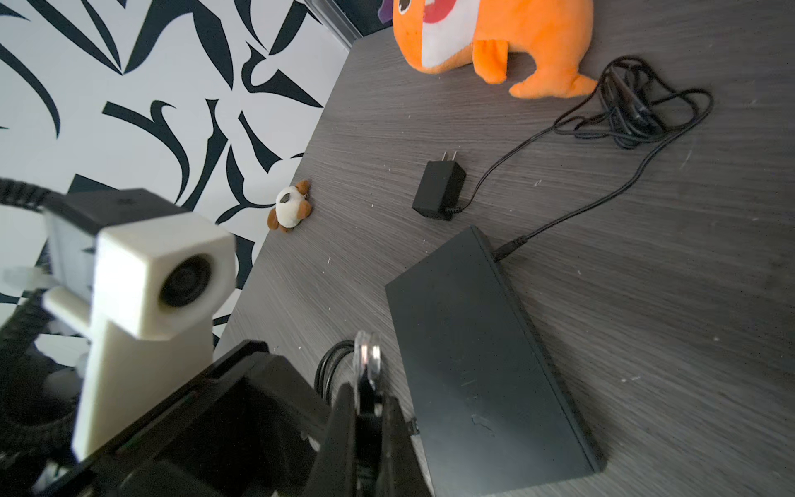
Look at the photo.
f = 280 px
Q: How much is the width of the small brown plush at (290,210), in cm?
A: ~6.6 centimeters
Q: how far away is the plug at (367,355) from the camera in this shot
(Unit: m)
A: ~0.086 meters
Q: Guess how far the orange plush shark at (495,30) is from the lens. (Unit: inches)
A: ~10.0 inches
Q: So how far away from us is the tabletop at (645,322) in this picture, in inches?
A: ~6.4 inches
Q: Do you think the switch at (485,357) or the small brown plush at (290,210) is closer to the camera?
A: the switch
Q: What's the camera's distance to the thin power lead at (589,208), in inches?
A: ~7.8 inches
